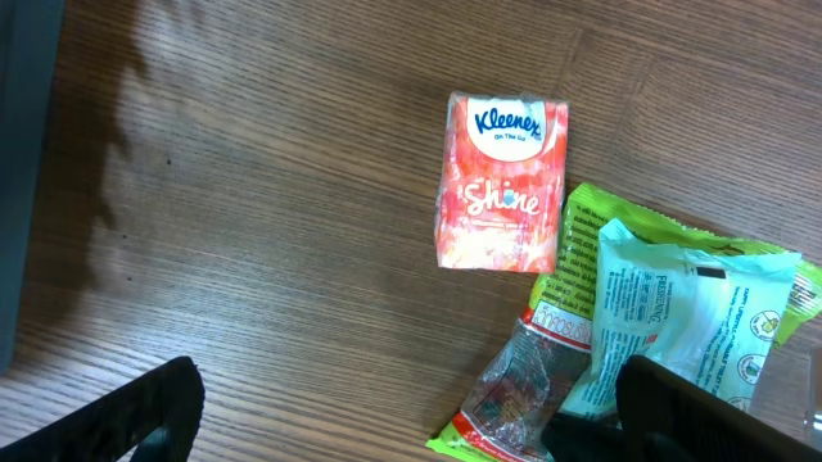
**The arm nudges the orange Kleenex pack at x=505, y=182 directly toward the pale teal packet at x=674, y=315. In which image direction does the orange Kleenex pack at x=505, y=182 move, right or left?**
Right.

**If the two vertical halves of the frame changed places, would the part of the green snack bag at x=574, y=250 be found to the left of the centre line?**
Yes.

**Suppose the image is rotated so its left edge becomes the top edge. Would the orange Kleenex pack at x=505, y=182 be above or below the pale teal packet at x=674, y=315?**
Above.

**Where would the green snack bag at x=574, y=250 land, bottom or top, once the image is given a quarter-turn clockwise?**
Bottom.

